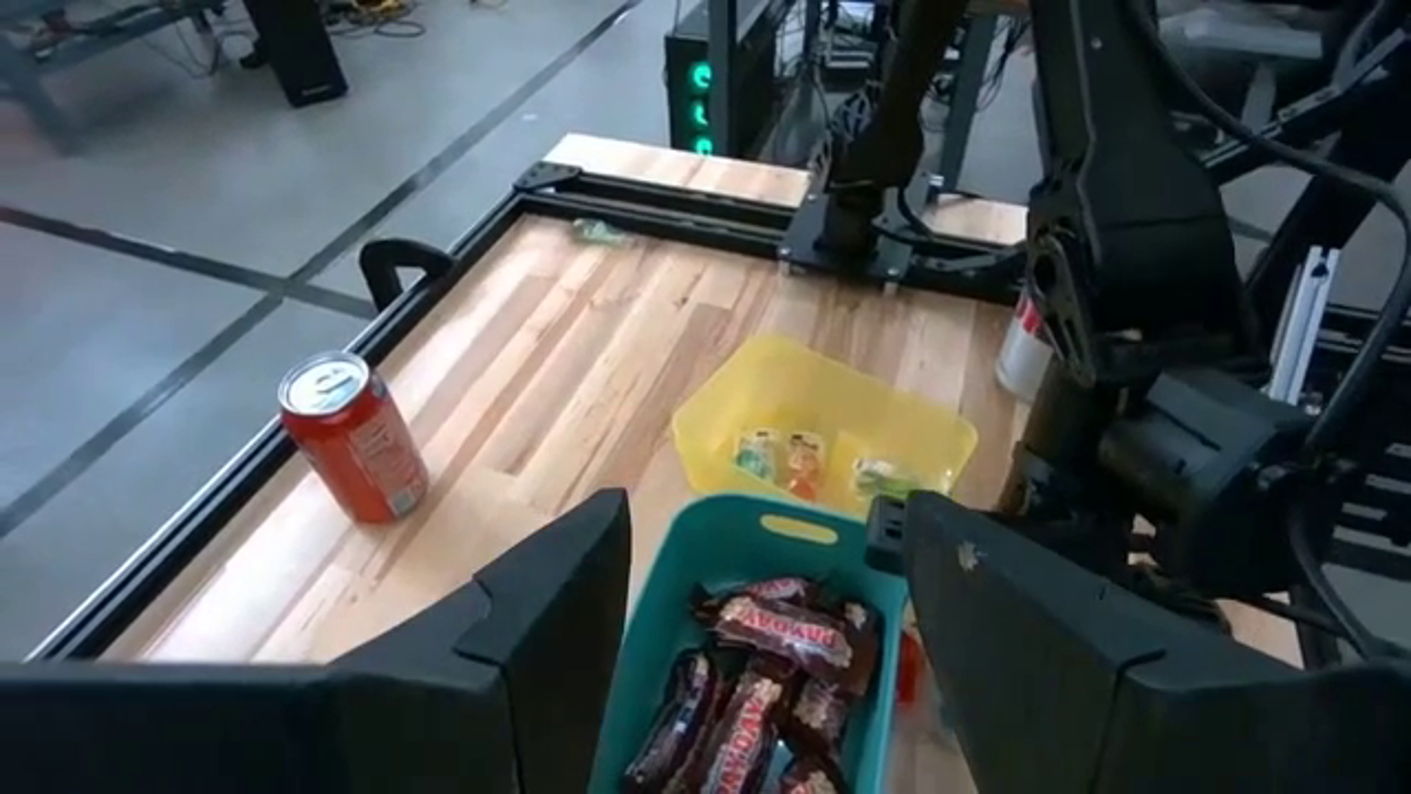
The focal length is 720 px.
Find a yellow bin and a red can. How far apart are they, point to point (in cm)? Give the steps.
Yellow bin: pixel (781, 389), depth ≈ 57.5 cm
Red can: pixel (340, 415), depth ≈ 44.3 cm
Difference across the image ≈ 28.8 cm
Depth difference = 57.5 - 44.3 = 13.2 cm
Distance = √(difference across the image² + depth difference²) = √(28.8² + 13.2²) = 31.7 cm
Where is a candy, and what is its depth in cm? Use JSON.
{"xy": [697, 682], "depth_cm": 40.7}
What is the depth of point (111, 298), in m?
2.14
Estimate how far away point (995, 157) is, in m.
2.50
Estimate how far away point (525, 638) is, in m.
0.06
